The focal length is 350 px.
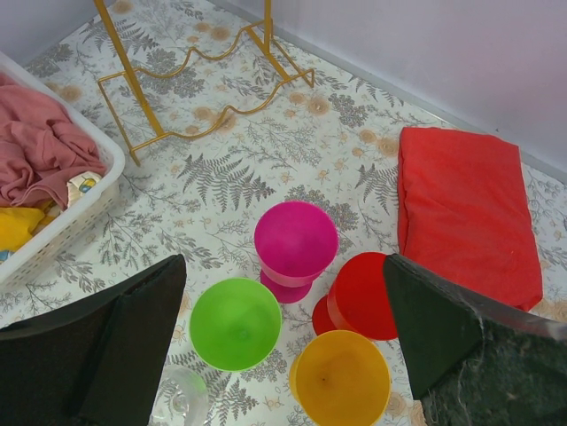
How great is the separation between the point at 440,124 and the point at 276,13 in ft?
1.289

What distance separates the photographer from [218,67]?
25.76 inches

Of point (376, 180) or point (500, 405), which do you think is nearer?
point (500, 405)

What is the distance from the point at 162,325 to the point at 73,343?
5.1 centimetres

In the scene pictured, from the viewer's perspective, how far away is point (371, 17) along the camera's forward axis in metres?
0.592

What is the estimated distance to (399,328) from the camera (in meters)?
0.131

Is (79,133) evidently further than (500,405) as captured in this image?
Yes

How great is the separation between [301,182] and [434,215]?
0.208 meters

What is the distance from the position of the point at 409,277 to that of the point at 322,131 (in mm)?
517

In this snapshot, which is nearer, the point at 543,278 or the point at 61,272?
the point at 61,272

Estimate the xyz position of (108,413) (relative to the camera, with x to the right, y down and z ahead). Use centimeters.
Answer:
(-4.4, 4.9, 8.5)

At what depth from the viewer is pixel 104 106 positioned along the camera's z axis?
23.75 inches

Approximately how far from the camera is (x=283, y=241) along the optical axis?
16.34 inches

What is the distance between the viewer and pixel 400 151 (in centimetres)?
58.9

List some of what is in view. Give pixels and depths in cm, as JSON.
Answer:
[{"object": "red cloth", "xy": [465, 213], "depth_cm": 51.9}]

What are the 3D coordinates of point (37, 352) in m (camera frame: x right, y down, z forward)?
(-0.045, 0.024, 0.062)

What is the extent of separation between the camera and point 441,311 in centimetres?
9.5

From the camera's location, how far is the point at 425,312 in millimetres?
105
